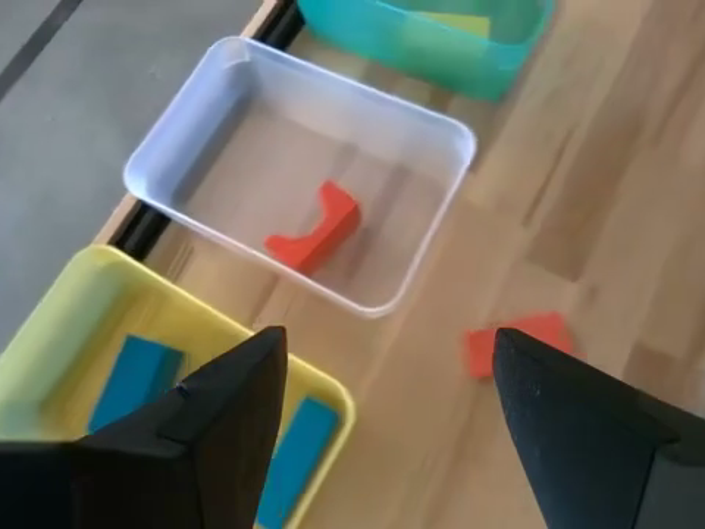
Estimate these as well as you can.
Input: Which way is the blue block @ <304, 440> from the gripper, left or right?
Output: left
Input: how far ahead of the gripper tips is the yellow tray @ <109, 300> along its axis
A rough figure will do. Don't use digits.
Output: nineteen centimetres
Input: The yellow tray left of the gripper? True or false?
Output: true
